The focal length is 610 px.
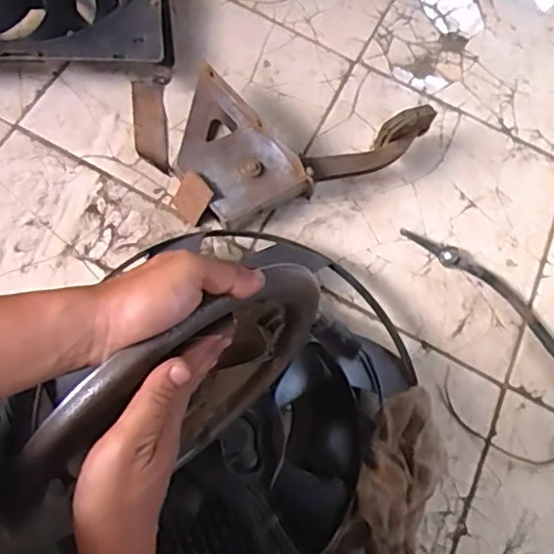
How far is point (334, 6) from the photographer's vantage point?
1034 mm

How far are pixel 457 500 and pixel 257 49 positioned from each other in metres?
0.718

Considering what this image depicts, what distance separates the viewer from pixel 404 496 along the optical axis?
0.732 m

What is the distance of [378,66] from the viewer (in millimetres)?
1011

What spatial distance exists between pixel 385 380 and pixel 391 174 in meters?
0.328

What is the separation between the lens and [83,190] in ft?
2.780

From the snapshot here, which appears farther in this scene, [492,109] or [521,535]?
[492,109]

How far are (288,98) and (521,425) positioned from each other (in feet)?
1.908

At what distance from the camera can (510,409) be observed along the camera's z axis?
34.44 inches

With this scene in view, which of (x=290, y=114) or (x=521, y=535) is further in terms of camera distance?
(x=290, y=114)

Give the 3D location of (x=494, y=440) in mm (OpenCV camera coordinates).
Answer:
(288, 212, 859)

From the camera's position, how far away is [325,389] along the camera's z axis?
808 millimetres

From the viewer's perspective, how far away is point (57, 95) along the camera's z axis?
0.866 metres

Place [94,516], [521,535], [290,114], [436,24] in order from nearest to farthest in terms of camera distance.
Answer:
[94,516] → [521,535] → [290,114] → [436,24]

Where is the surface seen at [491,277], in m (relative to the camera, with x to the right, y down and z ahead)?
(0.315, -0.003, 0.923)

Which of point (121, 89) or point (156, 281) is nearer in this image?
point (156, 281)

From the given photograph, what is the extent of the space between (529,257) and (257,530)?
1.893 feet

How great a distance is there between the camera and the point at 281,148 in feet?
2.781

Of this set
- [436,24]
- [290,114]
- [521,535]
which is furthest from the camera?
[436,24]

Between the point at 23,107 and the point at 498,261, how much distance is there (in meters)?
0.742

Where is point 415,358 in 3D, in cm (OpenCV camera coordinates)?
(18.9, 10.8, 87.2)

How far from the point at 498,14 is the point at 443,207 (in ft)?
1.343

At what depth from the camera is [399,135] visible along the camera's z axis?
0.872 meters
